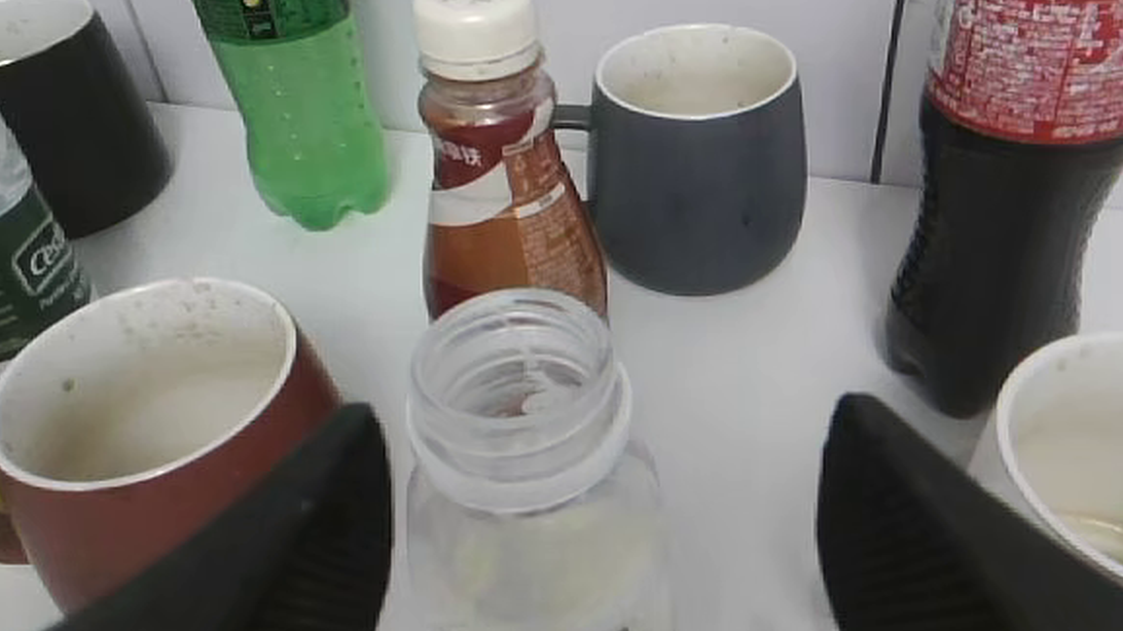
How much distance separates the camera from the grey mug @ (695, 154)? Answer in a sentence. From the lens, the grey mug @ (695, 154) is about 0.333 m away.
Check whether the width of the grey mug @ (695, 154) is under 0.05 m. no
